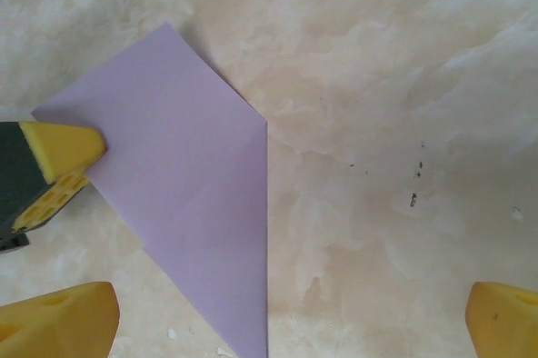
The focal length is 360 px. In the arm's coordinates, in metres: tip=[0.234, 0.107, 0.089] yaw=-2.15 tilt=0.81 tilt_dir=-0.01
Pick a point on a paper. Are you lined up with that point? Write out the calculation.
Paper: pixel (180, 171)
Where the gripper would land if lowered straight down: (379, 274)
Error right in the picture ≈ -0.112 m
Error up in the picture ≈ 0.056 m
Picture right, in the arm's axes = (cos(yaw), sin(yaw)) = (cos(-2.15), sin(-2.15)) = (-0.547, -0.837)
Picture up, in the arm's axes = (-sin(yaw), cos(yaw)) = (0.837, -0.547)
Move = error right × picture right + error up × picture up = -0.112 × (-0.547, -0.837) + 0.056 × (0.837, -0.547) = (0.108, 0.063) m
Goal = tip + move = (0.234, 0.107) + (0.108, 0.063) = (0.342, 0.170) m
Distance to move = √(0.108² + 0.063²) = 0.125 m
Lined up (within 0.02 m)? 0.125 ≥ 0.02, so no
